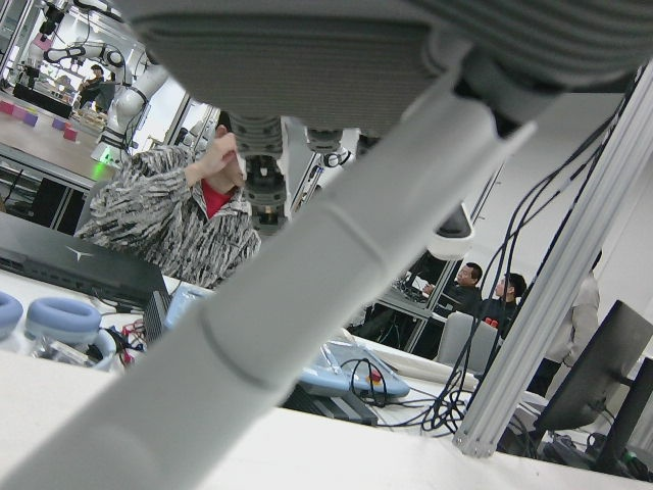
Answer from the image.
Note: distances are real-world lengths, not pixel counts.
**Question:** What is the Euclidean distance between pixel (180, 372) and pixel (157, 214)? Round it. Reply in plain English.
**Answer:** I get 131 centimetres.

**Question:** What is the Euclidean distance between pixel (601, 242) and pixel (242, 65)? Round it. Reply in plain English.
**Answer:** I get 74 centimetres.

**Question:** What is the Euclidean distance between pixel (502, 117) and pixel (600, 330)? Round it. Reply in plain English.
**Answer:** I get 104 centimetres.

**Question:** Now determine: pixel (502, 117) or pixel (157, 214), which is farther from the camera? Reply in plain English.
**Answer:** Pixel (157, 214) lies farther out.

